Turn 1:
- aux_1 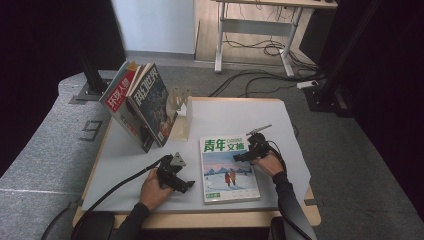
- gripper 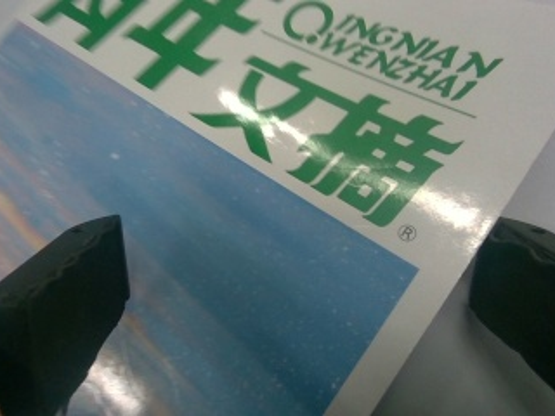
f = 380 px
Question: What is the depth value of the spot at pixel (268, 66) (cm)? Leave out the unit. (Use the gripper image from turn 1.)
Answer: 11.9

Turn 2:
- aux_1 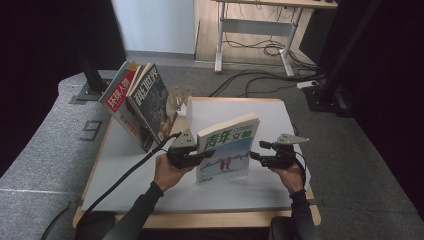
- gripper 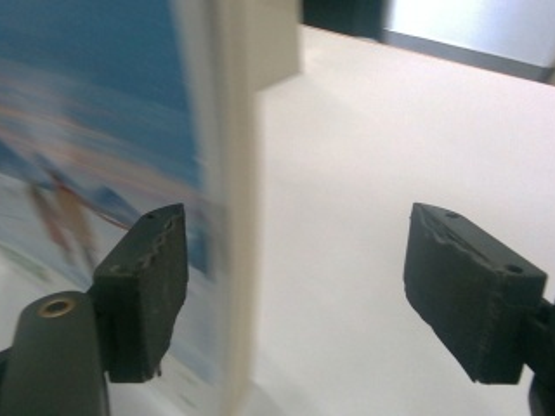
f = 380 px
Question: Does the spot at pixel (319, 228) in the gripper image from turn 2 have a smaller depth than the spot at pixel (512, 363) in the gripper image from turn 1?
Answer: no

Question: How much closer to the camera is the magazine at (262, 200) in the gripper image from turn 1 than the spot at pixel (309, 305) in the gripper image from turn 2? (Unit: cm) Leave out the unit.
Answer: 10.4

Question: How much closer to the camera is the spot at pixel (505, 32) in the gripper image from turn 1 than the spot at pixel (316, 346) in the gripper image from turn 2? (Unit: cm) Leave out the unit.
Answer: 7.7

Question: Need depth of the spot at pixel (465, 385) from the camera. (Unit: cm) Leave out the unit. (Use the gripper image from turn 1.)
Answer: 9.0

